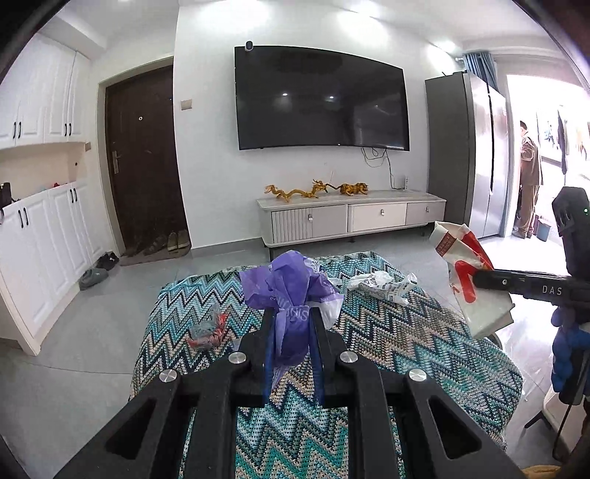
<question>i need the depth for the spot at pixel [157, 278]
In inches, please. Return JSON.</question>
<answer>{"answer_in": 59.7}</answer>
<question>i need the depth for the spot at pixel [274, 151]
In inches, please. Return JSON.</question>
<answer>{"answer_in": 61.9}</answer>
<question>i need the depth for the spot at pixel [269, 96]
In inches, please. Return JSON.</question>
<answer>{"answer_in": 52.7}</answer>
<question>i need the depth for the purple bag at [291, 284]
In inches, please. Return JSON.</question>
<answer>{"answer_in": 4.9}</answer>
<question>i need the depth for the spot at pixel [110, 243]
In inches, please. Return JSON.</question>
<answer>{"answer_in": 72.5}</answer>
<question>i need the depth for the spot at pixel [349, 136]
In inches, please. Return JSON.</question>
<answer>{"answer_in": 63.9}</answer>
